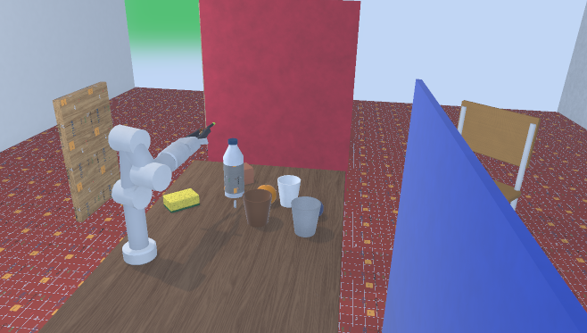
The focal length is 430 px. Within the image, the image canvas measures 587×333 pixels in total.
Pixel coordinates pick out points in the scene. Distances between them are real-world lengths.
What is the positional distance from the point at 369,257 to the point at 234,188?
1294 mm

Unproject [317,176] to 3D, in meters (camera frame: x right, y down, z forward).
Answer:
(0.086, 0.036, 1.580)

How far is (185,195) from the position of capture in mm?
1335

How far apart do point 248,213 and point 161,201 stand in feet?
1.06

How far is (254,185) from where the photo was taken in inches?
59.01

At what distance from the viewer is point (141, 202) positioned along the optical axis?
40.10 inches

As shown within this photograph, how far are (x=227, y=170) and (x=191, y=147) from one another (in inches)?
11.25

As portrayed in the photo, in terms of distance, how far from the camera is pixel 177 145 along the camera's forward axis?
1072mm

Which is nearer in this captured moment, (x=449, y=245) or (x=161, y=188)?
(x=449, y=245)

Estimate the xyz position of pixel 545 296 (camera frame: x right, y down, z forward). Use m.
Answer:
(0.277, 0.143, 0.468)

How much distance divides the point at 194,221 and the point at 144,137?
0.36 metres

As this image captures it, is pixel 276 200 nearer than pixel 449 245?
No

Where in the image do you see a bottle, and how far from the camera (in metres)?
(234,170), 1.369 metres

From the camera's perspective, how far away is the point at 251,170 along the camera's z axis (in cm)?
149.2

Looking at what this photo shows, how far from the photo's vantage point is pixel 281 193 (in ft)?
4.40

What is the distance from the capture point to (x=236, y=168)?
1.37 metres

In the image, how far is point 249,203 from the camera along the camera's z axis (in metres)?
1.21

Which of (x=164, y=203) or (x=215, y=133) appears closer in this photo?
(x=164, y=203)

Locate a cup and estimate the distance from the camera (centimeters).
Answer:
[288,190], 132.4 centimeters
